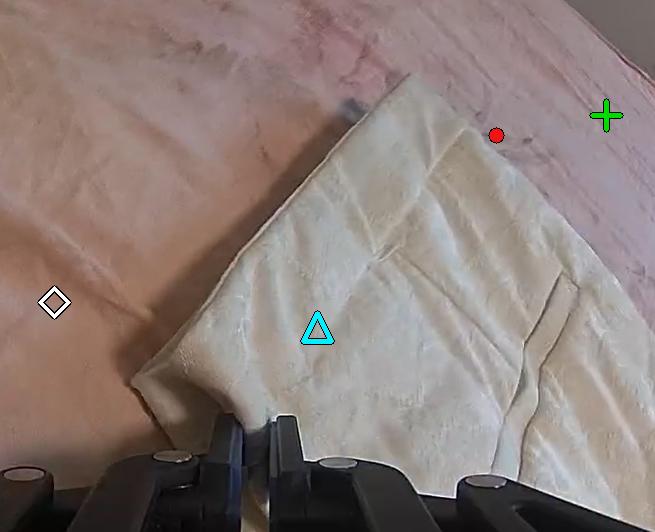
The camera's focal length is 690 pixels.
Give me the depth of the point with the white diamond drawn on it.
0.174 meters
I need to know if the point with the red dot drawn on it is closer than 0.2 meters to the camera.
No
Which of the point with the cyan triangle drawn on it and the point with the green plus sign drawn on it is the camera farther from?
The point with the green plus sign drawn on it
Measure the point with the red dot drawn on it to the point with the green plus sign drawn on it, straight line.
0.214 meters
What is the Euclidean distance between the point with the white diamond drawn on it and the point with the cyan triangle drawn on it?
0.075 meters
